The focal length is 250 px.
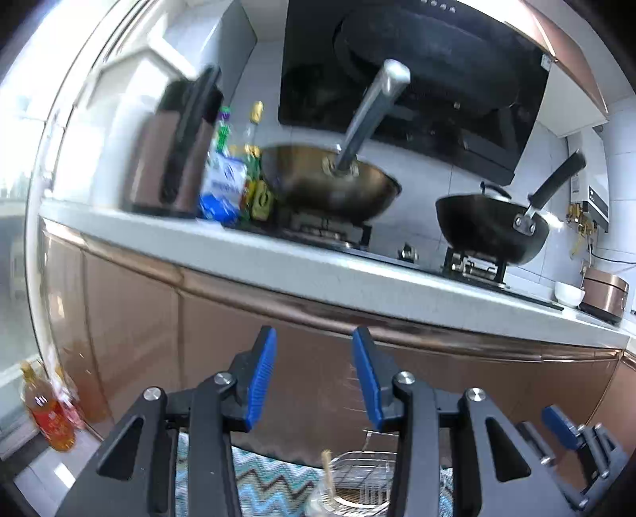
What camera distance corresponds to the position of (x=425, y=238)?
2.628ft

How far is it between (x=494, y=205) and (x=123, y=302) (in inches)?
27.14

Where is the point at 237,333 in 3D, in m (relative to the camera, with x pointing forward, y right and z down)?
(0.280, -0.094, 0.079)

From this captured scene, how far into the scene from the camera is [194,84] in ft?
0.901

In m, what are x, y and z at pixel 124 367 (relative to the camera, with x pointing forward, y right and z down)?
(0.322, -0.354, 0.185)

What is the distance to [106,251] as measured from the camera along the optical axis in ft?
0.944

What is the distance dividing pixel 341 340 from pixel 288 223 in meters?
0.409

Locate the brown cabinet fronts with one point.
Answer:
(278, 330)

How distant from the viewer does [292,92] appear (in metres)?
0.652

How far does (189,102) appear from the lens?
273mm

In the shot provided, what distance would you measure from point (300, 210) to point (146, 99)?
0.437 m

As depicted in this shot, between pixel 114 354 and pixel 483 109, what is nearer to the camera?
pixel 114 354

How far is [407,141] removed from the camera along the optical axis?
71.2cm

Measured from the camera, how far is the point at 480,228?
1.402 ft

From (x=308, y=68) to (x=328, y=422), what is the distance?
0.887 meters

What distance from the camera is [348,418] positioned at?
11.31 inches

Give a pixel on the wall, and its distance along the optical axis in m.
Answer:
[419,179], 0.772 m

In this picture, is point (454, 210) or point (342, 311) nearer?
point (342, 311)

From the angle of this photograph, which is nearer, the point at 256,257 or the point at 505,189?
the point at 256,257
